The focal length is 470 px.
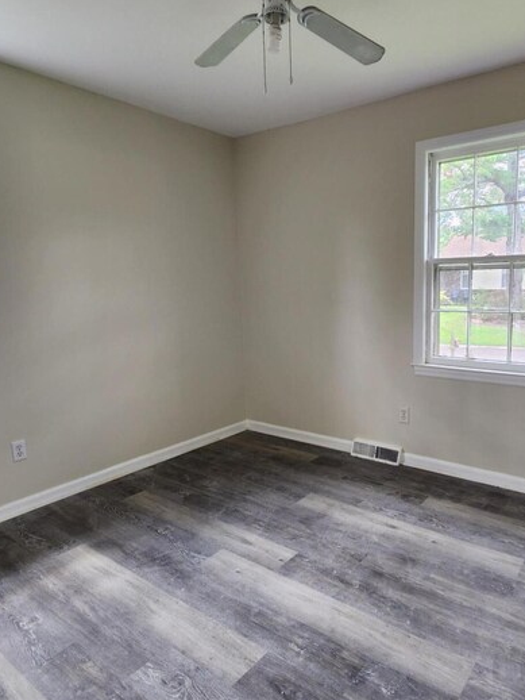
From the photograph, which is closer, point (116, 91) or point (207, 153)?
point (116, 91)

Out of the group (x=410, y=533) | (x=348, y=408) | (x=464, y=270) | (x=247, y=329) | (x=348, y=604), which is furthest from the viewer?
(x=247, y=329)

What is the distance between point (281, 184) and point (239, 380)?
1.78 m

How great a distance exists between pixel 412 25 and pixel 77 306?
2.53m

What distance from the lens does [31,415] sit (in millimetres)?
3043

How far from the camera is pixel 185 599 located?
208cm

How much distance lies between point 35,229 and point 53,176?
355 mm

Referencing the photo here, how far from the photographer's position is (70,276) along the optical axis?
3179mm

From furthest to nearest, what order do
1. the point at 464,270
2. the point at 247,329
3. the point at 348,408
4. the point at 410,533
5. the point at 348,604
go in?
the point at 247,329 > the point at 348,408 > the point at 464,270 > the point at 410,533 > the point at 348,604

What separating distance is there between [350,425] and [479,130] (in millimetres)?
2254

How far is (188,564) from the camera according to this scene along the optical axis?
7.72ft

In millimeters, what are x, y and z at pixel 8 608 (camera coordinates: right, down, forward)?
(-1072, 1114, 2107)

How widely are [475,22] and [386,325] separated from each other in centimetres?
184

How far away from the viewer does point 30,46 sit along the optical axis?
8.57 feet

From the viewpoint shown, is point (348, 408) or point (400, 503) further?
point (348, 408)

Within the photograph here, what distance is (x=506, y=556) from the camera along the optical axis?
7.27 feet

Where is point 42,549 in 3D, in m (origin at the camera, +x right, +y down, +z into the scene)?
(-1.14, 1.06, 2.58)

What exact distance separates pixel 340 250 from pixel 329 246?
0.34ft

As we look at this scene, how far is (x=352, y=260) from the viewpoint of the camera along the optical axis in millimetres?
3524

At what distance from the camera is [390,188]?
3254 millimetres

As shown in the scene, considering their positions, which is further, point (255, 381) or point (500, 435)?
point (255, 381)

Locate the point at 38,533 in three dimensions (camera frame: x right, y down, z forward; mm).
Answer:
(-1238, 1035, 2753)

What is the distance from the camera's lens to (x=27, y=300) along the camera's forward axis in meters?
3.00
